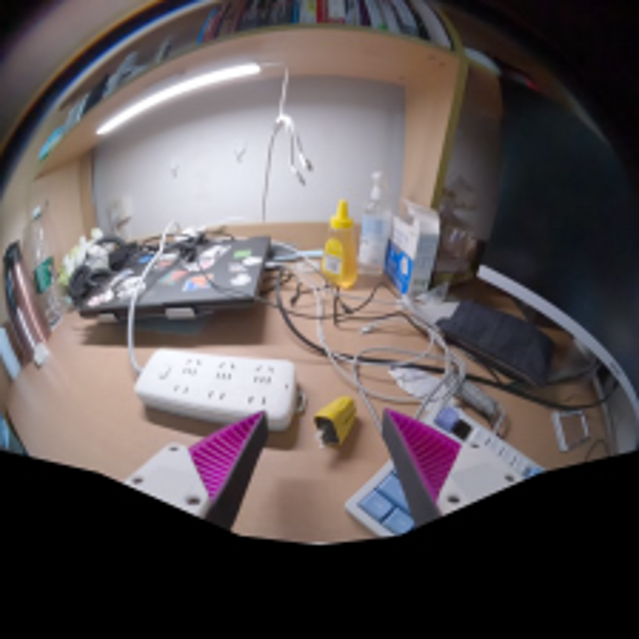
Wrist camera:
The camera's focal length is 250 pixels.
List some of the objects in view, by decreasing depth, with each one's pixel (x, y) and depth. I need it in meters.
clear plastic bottle: [377, 215], 0.421 m
yellow glue bottle: [340, 249], 0.403 m
blue and white box: [412, 249], 0.375 m
black laptop: [215, 275], 0.351 m
black fabric pouch: [506, 343], 0.264 m
white power strip: [186, 383], 0.224 m

